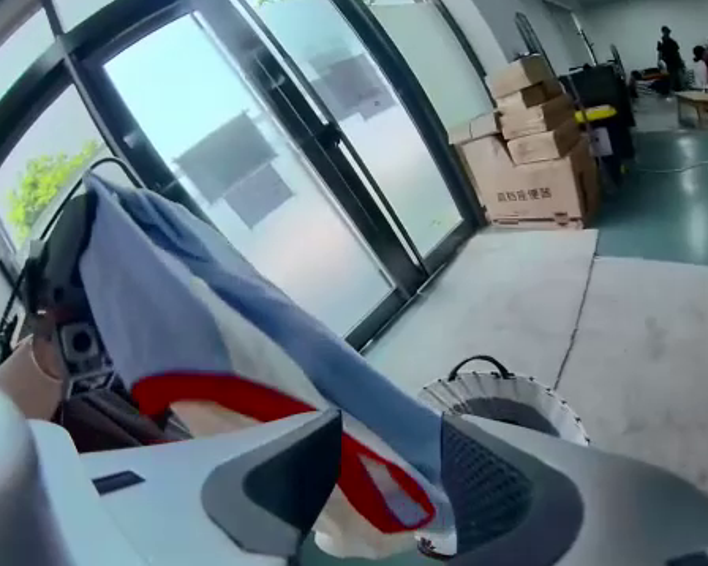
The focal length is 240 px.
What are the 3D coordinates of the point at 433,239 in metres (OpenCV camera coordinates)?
(0.580, -0.326, 1.681)

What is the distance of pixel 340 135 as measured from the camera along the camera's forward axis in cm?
122.6

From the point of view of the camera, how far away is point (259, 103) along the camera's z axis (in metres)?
1.10

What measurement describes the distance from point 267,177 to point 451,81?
1.66 metres

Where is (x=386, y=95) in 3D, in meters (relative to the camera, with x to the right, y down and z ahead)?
(0.175, -1.246, 1.363)

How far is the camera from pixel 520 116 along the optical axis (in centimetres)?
96.9

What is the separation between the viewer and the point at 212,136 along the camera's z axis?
3.445 ft

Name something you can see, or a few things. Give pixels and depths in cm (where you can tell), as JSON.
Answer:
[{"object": "basket", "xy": [511, 399], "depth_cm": 45.8}, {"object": "garment", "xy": [212, 318]}]

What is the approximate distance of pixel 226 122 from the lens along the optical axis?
1.06 m

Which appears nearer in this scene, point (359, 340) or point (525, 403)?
point (525, 403)

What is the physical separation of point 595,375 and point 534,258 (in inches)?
31.22

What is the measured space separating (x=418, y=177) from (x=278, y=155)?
911mm

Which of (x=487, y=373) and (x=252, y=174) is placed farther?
(x=252, y=174)

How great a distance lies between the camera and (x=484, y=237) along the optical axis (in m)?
1.63

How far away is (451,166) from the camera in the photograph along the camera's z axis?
158.2 centimetres

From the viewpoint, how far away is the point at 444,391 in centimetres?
52.6

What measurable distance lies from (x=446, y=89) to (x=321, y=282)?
1780 mm

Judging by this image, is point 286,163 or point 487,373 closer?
point 487,373
